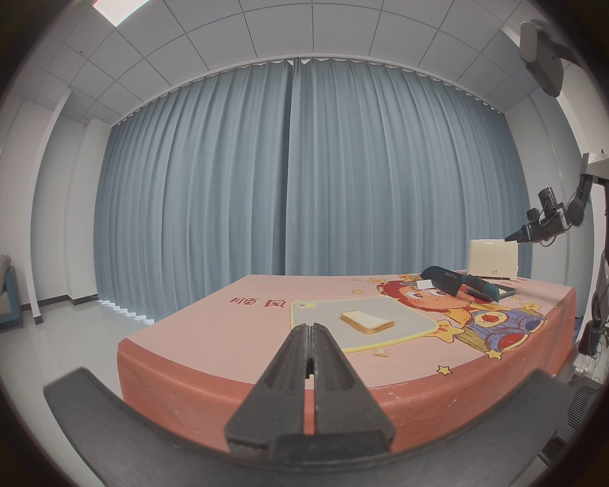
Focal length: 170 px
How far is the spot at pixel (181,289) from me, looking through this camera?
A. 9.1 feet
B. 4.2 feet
B. 4.2 feet
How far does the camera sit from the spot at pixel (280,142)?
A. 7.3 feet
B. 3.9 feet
B. 3.9 feet
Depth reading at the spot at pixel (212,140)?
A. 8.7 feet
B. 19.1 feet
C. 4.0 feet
C. 4.0 feet
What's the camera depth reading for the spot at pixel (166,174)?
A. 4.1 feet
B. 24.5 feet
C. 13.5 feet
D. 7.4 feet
A. 4.1 feet
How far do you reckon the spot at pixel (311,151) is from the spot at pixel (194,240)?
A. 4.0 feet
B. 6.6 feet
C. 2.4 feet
A. 4.0 feet
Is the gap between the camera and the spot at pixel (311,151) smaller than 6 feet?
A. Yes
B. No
A. Yes
